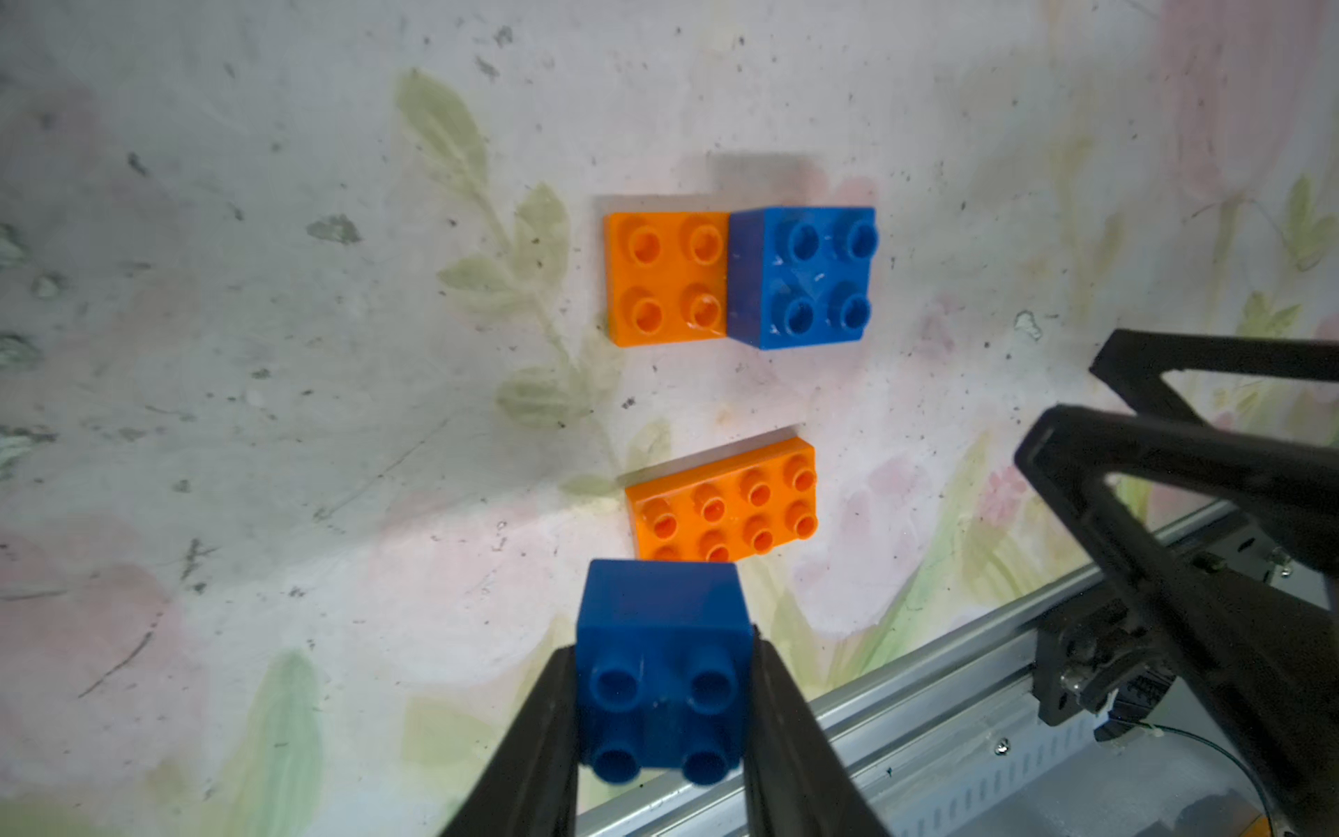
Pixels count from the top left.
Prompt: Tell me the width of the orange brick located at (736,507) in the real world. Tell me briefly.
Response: Close to 0.033 metres.

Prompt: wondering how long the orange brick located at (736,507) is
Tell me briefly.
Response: 0.061 metres or so.

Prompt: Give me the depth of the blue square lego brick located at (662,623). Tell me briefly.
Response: About 0.083 metres.

